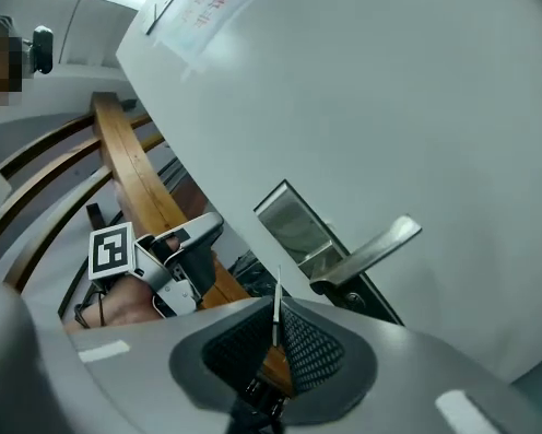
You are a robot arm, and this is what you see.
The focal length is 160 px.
the spot at (244,107) distance from lens: 0.22 metres
the spot at (213,330) distance from viewpoint: 0.06 metres
straight-line distance the spot at (212,279) to the spot at (266,133): 0.23 metres
